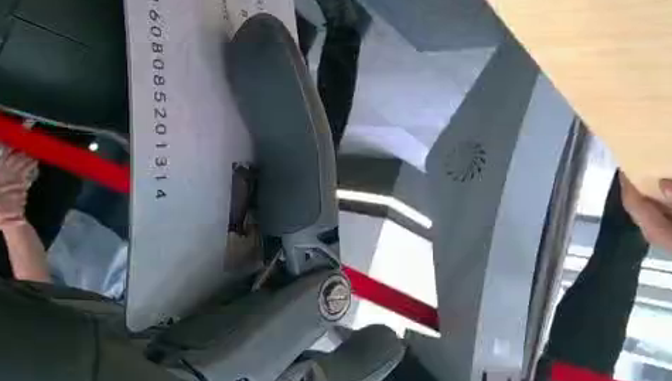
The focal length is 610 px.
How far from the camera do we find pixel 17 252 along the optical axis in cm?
154.6

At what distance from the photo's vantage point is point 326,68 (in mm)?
1878

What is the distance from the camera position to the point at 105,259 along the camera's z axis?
2058mm

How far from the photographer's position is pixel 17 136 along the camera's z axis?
0.64 m
